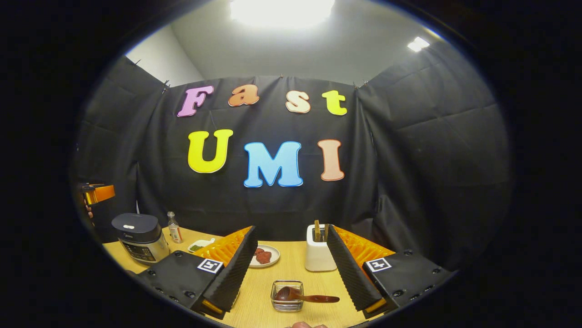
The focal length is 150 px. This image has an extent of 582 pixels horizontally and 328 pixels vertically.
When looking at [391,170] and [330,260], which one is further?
[391,170]

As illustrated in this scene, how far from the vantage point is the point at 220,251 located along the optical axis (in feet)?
0.27

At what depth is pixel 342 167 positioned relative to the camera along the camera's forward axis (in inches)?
36.46

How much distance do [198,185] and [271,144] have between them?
541mm

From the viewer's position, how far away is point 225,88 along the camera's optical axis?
0.88 metres

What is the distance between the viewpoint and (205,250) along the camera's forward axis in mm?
78

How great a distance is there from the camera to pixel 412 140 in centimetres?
64.1

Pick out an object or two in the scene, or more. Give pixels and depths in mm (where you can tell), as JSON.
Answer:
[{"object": "small square wire basket", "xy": [287, 296]}, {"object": "chopstick holder", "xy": [319, 255], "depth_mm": 397}, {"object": "small clear bottle", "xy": [173, 228]}, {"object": "shallow plate", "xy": [274, 256], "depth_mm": 523}]

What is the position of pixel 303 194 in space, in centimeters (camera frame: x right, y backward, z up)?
(6.1, -85.4, -18.3)

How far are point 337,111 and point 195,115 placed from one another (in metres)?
1.06

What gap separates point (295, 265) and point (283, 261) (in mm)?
62

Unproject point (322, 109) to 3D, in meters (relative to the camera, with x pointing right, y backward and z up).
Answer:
(0.221, -1.001, 0.496)

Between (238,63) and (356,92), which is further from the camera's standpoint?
(238,63)

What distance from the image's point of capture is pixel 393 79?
0.77m

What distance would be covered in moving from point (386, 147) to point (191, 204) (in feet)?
4.41

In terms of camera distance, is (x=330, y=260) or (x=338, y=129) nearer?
(x=330, y=260)

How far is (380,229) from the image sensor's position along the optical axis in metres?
0.72

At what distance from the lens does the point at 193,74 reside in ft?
4.82
